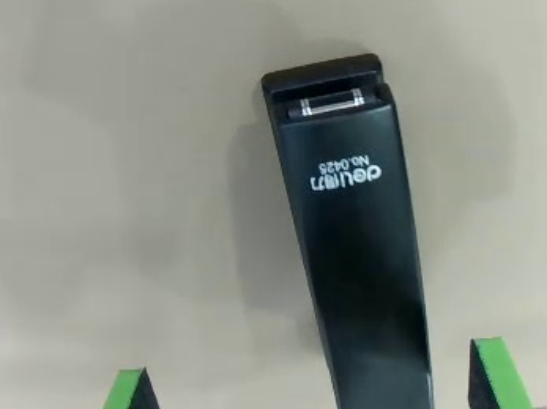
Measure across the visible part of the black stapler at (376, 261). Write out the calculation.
True span ~ 2.7 cm
Endpoints: (307, 277), (416, 252)
Apparent span = sqrt((416 - 307)**2 + (277 - 252)**2) = 112 px
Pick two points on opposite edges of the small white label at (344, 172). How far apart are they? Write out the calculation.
True span ~ 1.5 cm
Endpoints: (309, 180), (377, 166)
Apparent span = sqrt((377 - 309)**2 + (180 - 166)**2) = 69 px
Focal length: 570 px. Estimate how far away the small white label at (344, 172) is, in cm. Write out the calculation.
Distance from the camera = focal length * true span / apparent span = 570 * 1.5 / 69 = 12.4 cm
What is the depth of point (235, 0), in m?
0.143
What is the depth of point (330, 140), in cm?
12.4
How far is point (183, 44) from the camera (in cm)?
14.9
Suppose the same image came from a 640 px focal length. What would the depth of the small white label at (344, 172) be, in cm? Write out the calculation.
Distance from the camera = focal length * true span / apparent span = 640 * 1.5 / 69 = 13.9 cm
